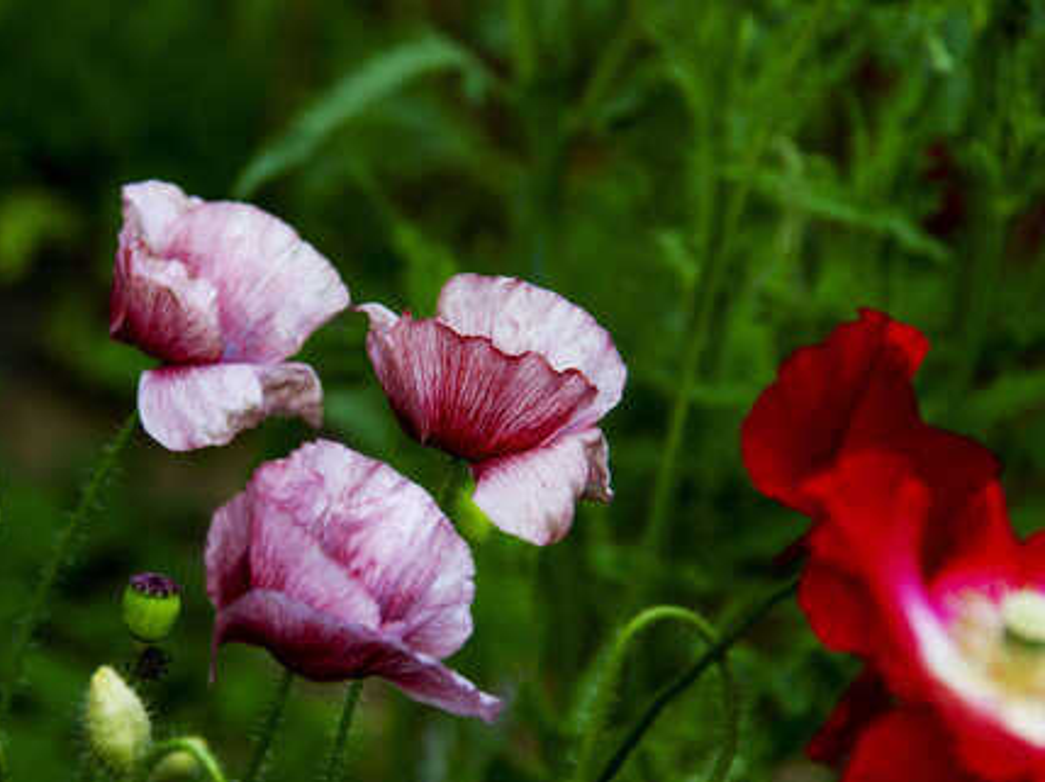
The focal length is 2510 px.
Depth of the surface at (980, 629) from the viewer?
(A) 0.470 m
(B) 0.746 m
(A)
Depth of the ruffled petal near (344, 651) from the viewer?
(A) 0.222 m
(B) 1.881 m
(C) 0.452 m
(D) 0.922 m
(C)
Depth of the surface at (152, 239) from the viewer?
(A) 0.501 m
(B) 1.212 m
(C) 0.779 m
(A)
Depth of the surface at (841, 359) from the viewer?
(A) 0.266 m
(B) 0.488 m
(B)
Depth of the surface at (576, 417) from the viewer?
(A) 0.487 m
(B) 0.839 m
(A)
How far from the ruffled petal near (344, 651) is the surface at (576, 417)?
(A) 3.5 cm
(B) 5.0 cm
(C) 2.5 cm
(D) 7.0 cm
(D)
